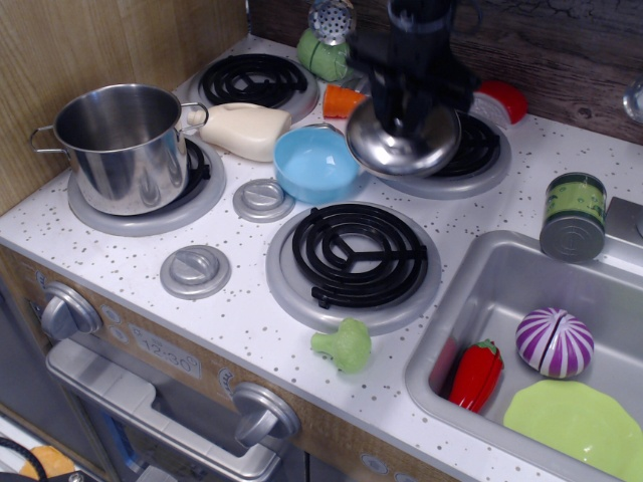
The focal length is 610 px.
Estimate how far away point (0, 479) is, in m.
0.259
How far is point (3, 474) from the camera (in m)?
0.260
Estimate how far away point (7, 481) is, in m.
0.258
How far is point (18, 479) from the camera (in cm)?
25.8
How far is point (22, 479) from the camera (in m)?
0.258
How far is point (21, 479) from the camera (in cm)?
25.8
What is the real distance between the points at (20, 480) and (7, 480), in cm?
0.6
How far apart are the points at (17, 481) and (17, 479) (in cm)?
0.1
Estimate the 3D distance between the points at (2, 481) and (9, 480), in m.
0.003
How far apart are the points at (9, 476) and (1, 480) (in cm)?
0.3
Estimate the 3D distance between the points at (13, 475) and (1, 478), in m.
0.005
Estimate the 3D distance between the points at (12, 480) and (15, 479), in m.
0.001
